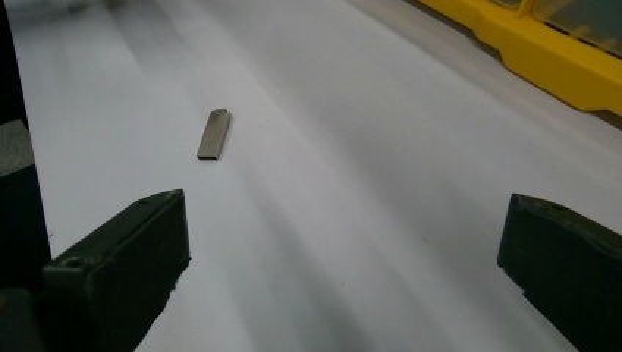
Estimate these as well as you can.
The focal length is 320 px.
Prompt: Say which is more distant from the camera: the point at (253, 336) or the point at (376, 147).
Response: point at (376, 147)

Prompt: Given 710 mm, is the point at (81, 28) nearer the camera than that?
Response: Yes

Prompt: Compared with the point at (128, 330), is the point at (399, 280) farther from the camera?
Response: Yes

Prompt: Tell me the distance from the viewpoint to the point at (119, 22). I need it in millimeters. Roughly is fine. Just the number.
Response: 294

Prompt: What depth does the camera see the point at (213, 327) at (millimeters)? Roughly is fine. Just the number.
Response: 138

